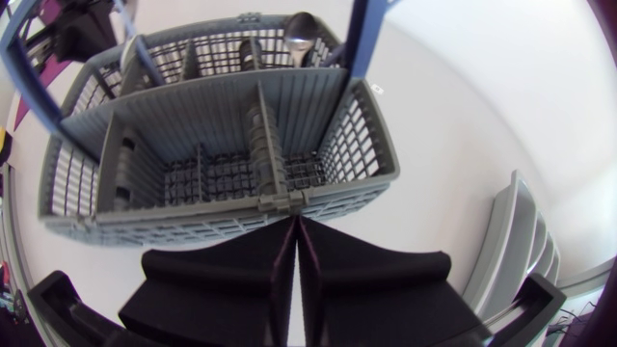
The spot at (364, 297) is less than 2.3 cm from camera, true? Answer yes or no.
no
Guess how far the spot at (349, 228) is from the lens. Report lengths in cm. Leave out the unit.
20.4
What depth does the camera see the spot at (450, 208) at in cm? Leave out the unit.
22.9
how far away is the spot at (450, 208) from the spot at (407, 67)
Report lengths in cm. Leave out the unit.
26.1
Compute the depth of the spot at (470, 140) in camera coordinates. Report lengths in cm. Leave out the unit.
29.3
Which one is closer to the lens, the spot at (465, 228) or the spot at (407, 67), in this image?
spot at (465, 228)
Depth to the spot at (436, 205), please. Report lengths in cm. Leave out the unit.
22.8
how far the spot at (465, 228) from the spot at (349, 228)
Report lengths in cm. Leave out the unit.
17.2
